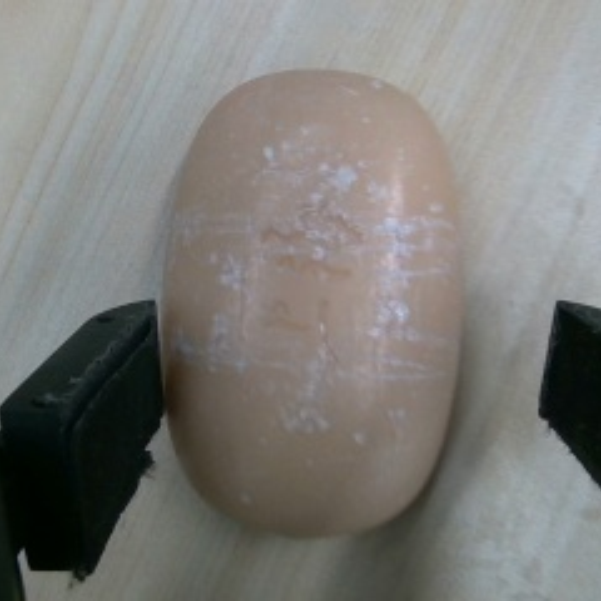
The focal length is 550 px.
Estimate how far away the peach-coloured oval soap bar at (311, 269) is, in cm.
10.6
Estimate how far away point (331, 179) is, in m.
0.100
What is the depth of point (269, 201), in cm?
10.0
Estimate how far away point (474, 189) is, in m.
0.125
